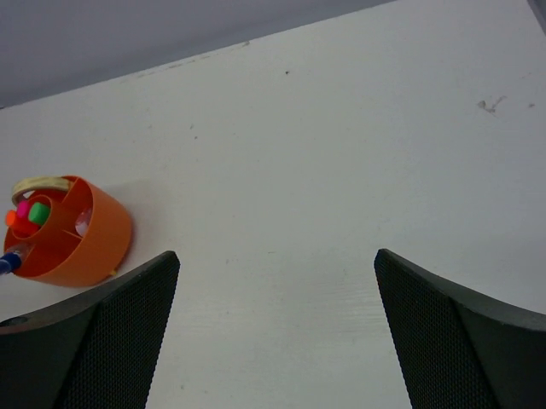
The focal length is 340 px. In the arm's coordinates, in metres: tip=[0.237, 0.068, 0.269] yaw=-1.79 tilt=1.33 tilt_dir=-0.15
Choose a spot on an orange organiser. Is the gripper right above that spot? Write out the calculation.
Orange organiser: at (74, 256)
Spot straight below the gripper: (348, 321)
Offset right in the image ≈ -0.318 m
Offset up in the image ≈ 0.078 m
Image right, in the arm's axes = (cos(yaw), sin(yaw)) = (cos(-1.79), sin(-1.79)) = (-0.217, -0.976)
Image up, in the arm's axes = (-sin(yaw), cos(yaw)) = (0.976, -0.217)
Move = offset right × image right + offset up × image up = -0.318 × (-0.217, -0.976) + 0.078 × (0.976, -0.217) = (0.145, 0.293) m
Goal = tip + move = (0.237, 0.068) + (0.145, 0.293) = (0.382, 0.361) m
Distance to move = √(0.145² + 0.293²) = 0.327 m
Lined up (within 0.02 m)? 0.327 ≥ 0.02, so no
